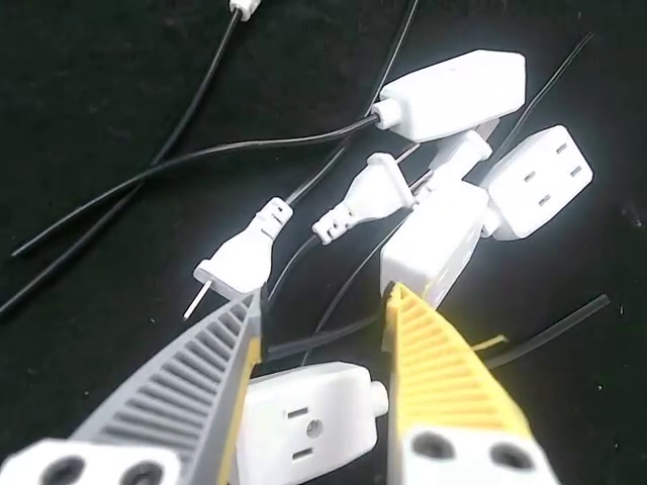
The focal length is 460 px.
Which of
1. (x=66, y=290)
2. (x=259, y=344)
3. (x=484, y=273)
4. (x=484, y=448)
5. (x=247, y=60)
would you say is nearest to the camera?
(x=484, y=448)

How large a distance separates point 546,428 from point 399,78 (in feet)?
0.538

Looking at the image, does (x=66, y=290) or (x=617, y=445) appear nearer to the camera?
(x=66, y=290)

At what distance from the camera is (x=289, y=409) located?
0.447 feet

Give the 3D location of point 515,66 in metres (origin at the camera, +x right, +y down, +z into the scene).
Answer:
(0.075, -0.063, 0.171)

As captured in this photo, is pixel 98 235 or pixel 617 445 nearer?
pixel 98 235

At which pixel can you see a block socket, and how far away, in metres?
(536, 182), 0.188 metres

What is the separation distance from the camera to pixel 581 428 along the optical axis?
0.209m

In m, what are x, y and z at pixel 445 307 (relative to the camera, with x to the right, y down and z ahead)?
(0.055, 0.030, 0.191)

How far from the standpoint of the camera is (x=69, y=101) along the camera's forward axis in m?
0.150

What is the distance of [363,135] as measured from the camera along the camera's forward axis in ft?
0.599

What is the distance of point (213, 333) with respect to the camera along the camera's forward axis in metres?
0.108

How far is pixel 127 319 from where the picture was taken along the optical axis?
149mm

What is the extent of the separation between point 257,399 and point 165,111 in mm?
100

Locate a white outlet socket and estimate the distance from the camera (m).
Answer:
(304,425), 0.138 m

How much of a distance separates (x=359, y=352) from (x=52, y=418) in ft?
0.339

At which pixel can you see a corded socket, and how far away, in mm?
(455, 96), 167 mm

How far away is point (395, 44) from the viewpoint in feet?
0.628

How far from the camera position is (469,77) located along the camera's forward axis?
16.8 cm

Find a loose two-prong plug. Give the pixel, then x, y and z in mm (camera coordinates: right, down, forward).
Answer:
[238,267], at (-24, 10, 151)

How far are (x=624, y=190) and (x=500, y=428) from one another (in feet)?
0.699
